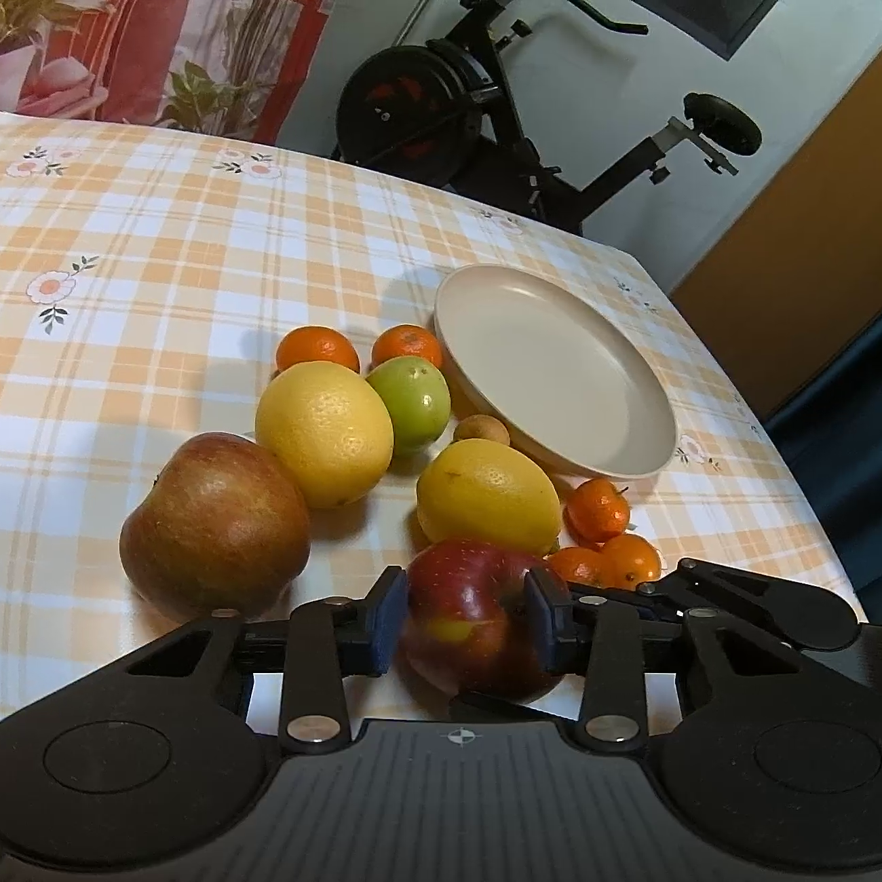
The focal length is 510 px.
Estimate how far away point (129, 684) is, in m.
0.06
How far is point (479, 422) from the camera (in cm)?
25.5
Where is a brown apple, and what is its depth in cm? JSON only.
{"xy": [218, 534], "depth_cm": 12.9}
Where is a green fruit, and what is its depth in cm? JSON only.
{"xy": [410, 384], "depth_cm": 22.2}
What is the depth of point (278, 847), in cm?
3.9
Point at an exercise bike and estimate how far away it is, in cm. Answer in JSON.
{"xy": [414, 108], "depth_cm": 112.1}
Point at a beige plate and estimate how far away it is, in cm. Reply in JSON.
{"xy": [583, 402], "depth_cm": 34.9}
